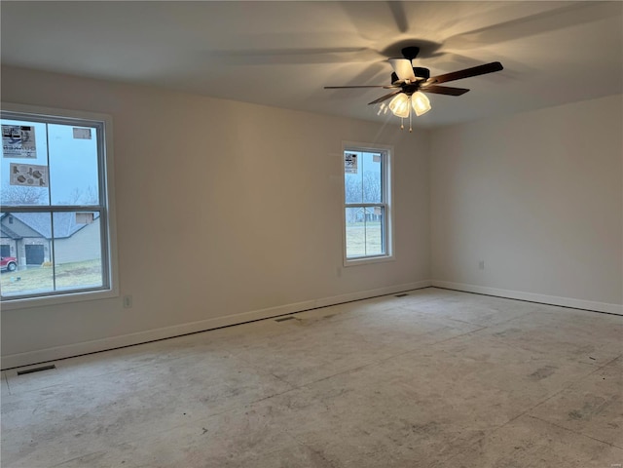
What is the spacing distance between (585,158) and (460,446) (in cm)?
419

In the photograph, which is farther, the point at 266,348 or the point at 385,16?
the point at 266,348

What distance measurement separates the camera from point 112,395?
2.89 meters

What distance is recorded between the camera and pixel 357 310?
16.9 feet

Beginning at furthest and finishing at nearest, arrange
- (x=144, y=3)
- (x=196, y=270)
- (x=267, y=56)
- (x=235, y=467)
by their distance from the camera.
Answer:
1. (x=196, y=270)
2. (x=267, y=56)
3. (x=144, y=3)
4. (x=235, y=467)

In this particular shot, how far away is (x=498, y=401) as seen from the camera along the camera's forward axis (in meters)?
2.67

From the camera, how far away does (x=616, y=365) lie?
321 cm

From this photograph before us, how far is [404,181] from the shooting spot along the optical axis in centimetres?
627

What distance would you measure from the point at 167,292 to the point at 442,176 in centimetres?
442

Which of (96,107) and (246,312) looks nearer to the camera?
(96,107)

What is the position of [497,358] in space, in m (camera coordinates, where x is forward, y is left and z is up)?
(3.42, -1.55, -1.03)

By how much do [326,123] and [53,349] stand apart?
12.8 ft

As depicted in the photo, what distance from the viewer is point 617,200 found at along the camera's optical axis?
4691 millimetres

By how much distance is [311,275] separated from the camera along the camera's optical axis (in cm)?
529

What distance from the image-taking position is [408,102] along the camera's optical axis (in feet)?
11.5

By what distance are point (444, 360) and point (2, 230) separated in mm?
3834

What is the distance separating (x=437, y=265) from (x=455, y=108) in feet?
8.30

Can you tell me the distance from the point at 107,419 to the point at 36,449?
390 mm

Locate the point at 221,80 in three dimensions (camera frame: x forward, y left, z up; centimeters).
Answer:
(389, 85, 145)

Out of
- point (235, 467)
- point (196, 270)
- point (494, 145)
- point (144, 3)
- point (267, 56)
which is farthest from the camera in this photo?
point (494, 145)

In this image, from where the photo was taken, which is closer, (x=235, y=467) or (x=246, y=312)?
(x=235, y=467)

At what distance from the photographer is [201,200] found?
4402mm

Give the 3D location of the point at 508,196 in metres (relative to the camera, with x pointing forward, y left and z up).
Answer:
(5.64, -2.70, 0.51)
